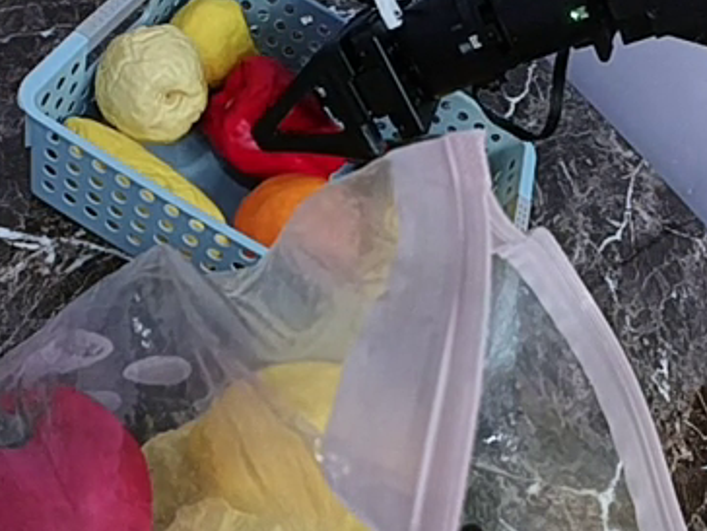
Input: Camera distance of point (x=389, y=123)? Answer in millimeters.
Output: 358
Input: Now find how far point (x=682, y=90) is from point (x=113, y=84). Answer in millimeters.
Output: 654
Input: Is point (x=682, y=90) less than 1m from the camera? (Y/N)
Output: Y.
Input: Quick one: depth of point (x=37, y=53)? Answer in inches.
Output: 16.4
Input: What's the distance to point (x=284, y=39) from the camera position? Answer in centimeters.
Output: 46.6
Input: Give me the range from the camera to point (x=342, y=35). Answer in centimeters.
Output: 33.1
